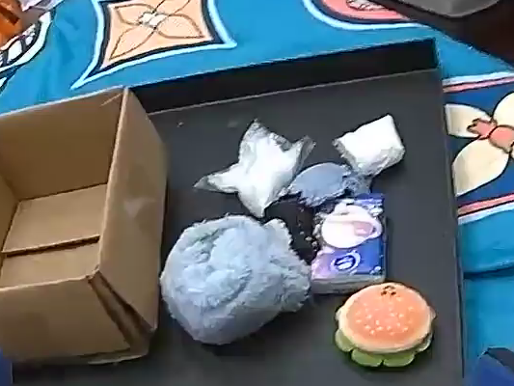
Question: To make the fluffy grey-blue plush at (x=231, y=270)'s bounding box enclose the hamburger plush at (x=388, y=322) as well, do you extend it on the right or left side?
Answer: right

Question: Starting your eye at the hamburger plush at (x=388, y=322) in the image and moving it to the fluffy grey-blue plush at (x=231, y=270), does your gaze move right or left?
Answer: left

